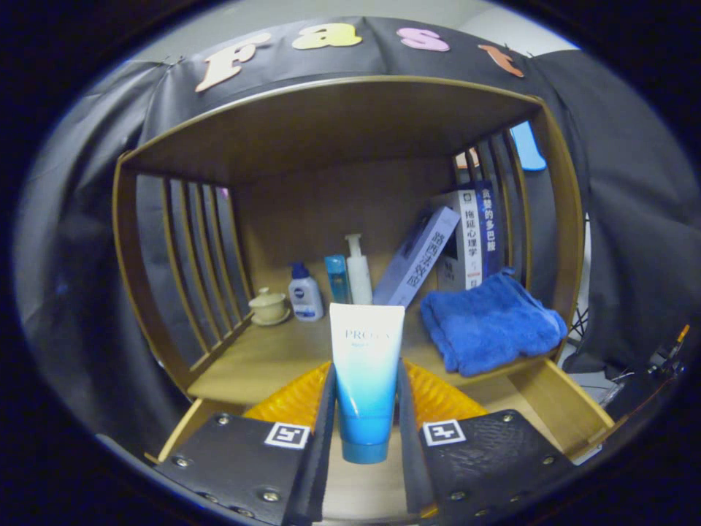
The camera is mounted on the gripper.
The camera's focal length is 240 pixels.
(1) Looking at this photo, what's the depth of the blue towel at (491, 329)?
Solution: 0.230 metres.
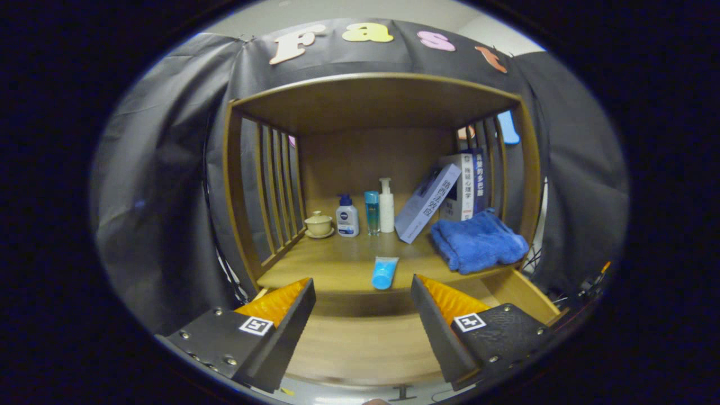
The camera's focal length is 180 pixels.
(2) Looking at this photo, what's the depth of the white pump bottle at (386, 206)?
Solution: 0.515 metres.
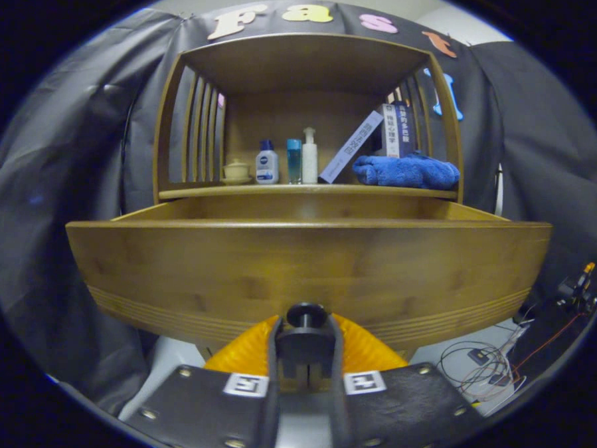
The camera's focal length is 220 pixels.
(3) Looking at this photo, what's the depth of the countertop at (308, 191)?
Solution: 0.325 metres.
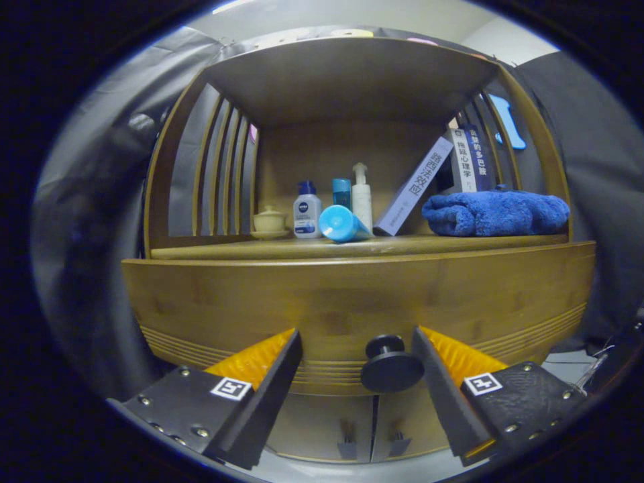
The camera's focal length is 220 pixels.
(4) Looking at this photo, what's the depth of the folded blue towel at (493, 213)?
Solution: 0.167 metres.
